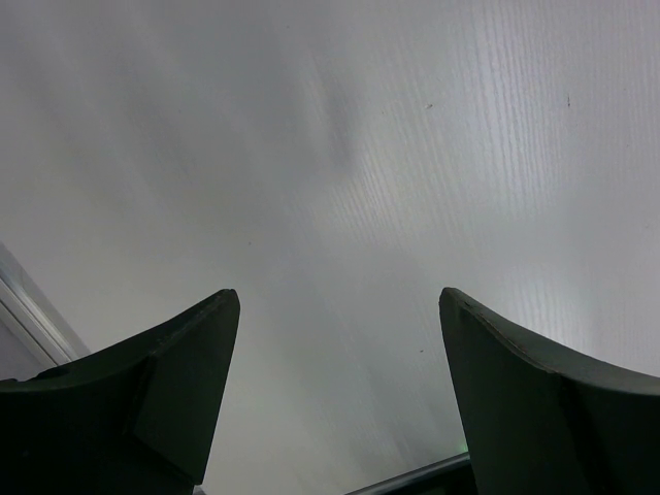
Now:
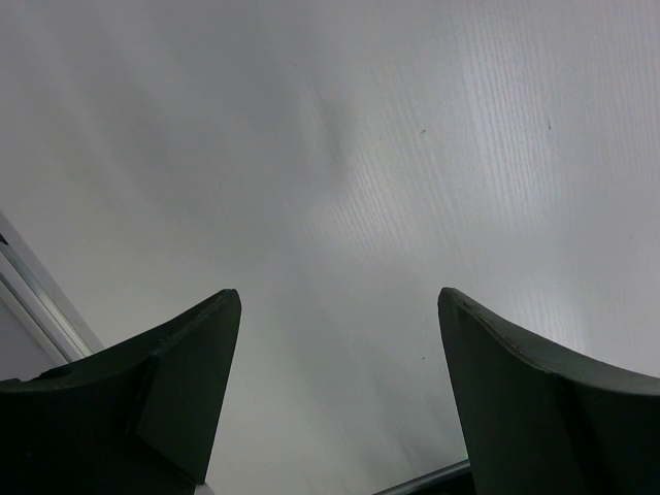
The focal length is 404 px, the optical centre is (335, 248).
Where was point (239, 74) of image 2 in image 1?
[225, 35]
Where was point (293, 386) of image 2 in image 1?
[283, 378]
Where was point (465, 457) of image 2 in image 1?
[463, 451]
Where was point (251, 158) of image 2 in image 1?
[238, 132]
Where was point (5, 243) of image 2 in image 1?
out of view
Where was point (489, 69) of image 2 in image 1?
[506, 37]
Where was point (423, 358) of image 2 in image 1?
[421, 350]
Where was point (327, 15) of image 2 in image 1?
out of view
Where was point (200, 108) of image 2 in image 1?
[180, 74]
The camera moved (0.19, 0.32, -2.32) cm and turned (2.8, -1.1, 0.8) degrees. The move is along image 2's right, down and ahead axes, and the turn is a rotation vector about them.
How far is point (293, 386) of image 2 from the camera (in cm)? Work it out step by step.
In image 1: (283, 378)
Lens distortion: small
Corrected for the turn = (283, 378) rotated by (-2.8, 1.1, -0.8) degrees = (292, 401)
Disparity in y = 401 − 386 = 15 px
Pixels from centre = 401 − 248 = 153 px
Depth = (focal length × move down − pixels from centre × move ahead) ÷ disparity = (404 × 0.32 − 153 × (-2.32)) ÷ 15 = (129.28 − (-354.96)) ÷ 15 = 484.24 ÷ 15 = 32.3 cm
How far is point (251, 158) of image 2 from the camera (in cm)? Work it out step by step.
In image 1: (238, 132)
Lens distortion: small
Corrected for the turn = (238, 132) rotated by (-2.8, 1.1, -0.8) degrees = (246, 155)
Disparity in x = 246 − 251 = -5 px, too small to triangulate
Depth by eye ≈ 25.4 cm
